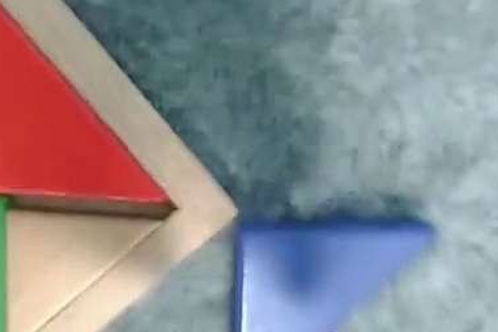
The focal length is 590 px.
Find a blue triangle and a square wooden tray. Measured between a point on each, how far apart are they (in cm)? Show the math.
Blue triangle: pixel (297, 282), depth: about 14.3 cm
Square wooden tray: pixel (200, 203), depth: about 13.3 cm
Gap across the image: about 3.0 cm
Depth gap = 14.3 - 13.3 = 1.0 cm
Straight-line distance = sqrt(gap across the image^2 + depth gap^2) = sqrt(3.0^2 + 1.0^2) = 3.2 cm
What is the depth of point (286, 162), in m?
0.140
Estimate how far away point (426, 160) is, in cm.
14.1
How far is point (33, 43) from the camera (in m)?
0.123
